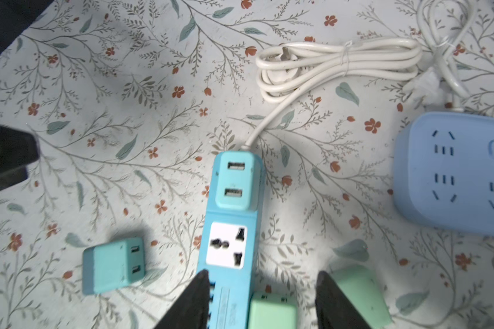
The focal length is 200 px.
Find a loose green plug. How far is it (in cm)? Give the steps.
Pixel: (271, 320)
Endpoints: (248, 320), (296, 321)
Apparent span = √((296 − 248)² + (321 − 320)²) = 48 px
Actual span ≈ 4.0 cm
Depth = focal length × actual span / apparent span = 200 × 4.0 / 48 = 16.7 cm
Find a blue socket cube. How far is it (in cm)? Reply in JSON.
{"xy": [465, 175], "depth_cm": 16.7}
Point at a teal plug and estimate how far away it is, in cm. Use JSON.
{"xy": [233, 181], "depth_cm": 13.9}
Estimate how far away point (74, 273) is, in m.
0.21
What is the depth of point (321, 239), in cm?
19.5
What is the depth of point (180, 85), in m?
0.25
